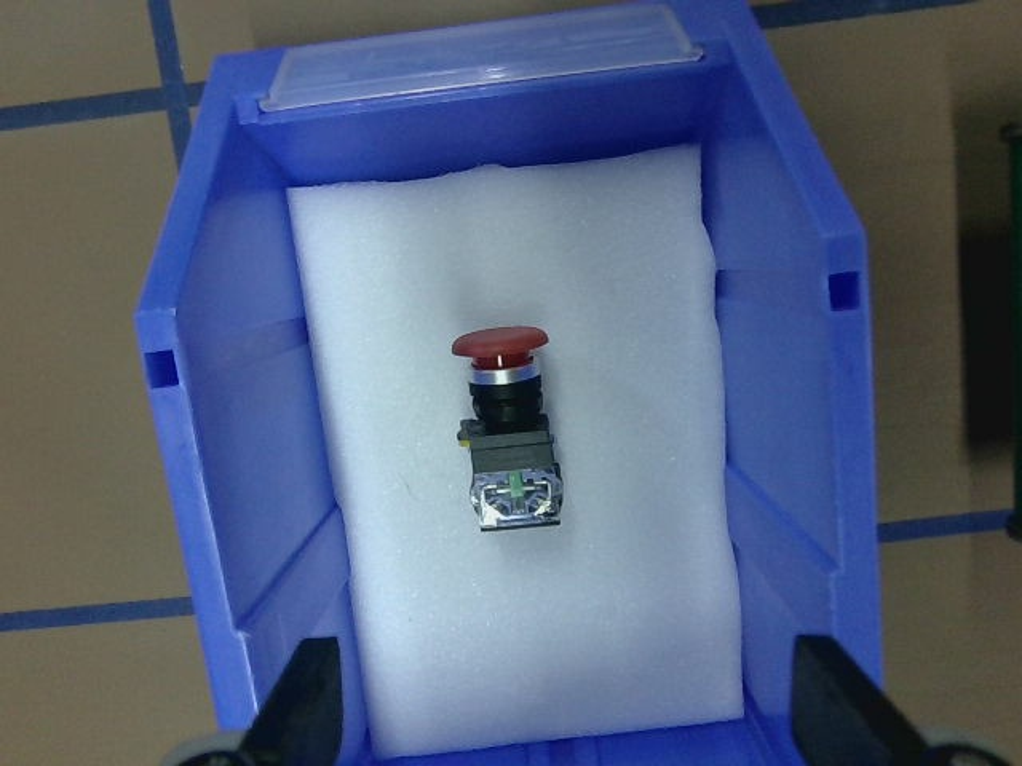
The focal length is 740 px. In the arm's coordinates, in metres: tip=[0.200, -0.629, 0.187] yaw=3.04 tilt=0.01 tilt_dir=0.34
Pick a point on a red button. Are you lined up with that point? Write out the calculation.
Red button: at (499, 347)
Spot straight below the gripper: (553, 490)
Gap right in the image ≈ -0.020 m
Gap up in the image ≈ 0.057 m
Image right, in the arm's axes = (cos(yaw), sin(yaw)) = (cos(3.04), sin(3.04)) = (-0.995, 0.101)
Image up, in the arm's axes = (-sin(yaw), cos(yaw)) = (-0.101, -0.995)
Move = gap right × image right + gap up × image up = -0.020 × (-0.995, 0.101) + 0.057 × (-0.101, -0.995) = (0.014, -0.059) m
Target = tip + move = (0.200, -0.629) + (0.014, -0.059) = (0.214, -0.688) m
Distance to move = √(0.014² + (-0.059)²) = 0.061 m
Lined up (within 0.02 m)? 0.061 ≥ 0.02, so no
